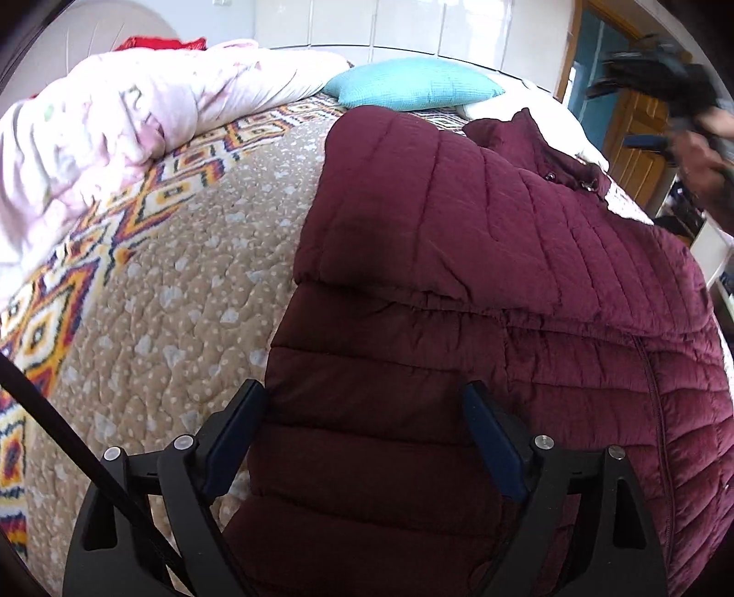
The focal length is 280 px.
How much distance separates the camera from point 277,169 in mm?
288

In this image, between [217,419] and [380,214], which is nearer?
[217,419]

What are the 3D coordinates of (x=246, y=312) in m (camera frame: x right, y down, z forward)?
(-0.068, 0.004, 0.153)

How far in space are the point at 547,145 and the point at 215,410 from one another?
497 millimetres

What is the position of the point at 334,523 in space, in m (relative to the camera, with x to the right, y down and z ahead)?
(-0.011, 0.075, 0.076)

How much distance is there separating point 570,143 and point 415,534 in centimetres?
95.2

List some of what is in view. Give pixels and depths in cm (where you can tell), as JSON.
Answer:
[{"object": "teal pillow", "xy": [413, 85], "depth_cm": 50.5}, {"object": "pink duvet", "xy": [106, 128]}, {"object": "maroon quilted puffer jacket", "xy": [482, 285], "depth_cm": 12.7}, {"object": "beige spotted quilt", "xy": [183, 285], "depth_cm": 16.0}]

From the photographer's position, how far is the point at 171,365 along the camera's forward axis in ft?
0.410

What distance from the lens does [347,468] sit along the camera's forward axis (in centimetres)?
9.1

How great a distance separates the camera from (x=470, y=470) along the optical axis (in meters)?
0.089

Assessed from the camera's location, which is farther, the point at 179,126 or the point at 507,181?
the point at 179,126

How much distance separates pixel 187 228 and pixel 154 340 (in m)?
0.116

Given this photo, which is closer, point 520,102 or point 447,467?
point 447,467

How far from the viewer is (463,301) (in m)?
0.130

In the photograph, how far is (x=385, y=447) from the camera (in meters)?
0.097

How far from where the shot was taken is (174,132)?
339 mm

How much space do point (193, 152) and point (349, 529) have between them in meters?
0.534

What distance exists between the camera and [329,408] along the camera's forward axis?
106 mm
